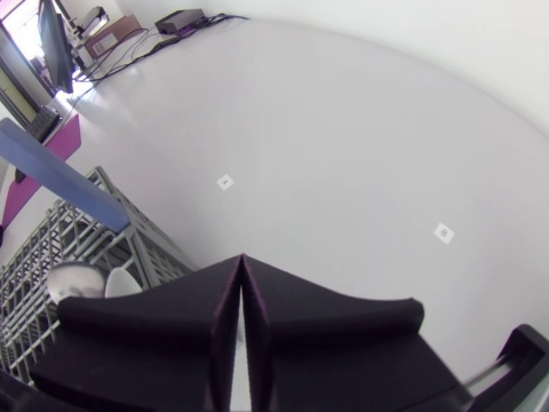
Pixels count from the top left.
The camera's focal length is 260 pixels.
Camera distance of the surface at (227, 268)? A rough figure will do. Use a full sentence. Along the camera's viewing axis, the surface at (227, 268) is 8cm out.
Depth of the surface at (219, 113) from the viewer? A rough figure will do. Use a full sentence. The surface at (219, 113) lies at roughly 36cm from the camera.
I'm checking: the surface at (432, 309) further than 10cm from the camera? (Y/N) Y.
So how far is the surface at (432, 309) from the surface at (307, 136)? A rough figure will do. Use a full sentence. Between the surface at (432, 309) and the surface at (307, 136), the distance is 23cm.
